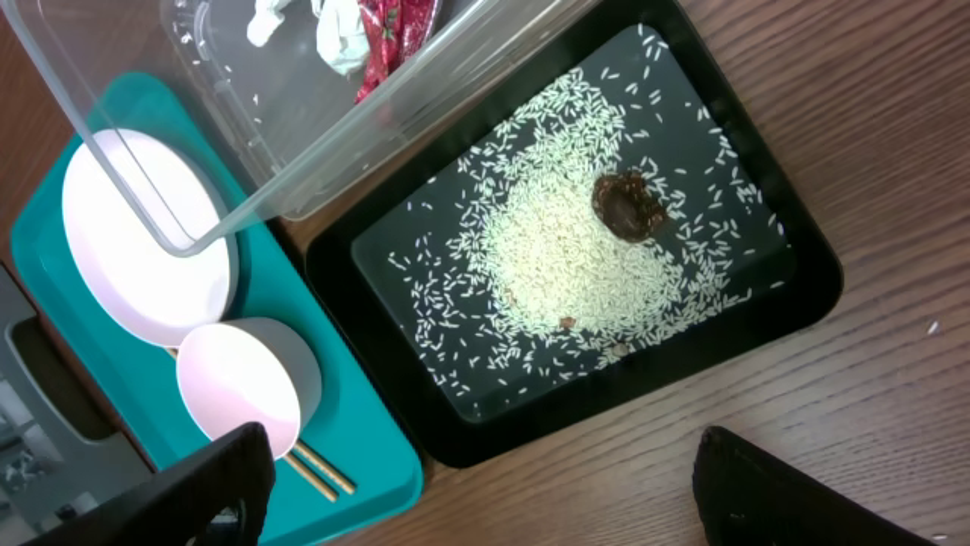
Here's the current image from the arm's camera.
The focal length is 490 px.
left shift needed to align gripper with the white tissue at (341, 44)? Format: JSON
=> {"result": true}
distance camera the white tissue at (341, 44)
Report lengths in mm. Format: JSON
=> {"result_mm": 287}
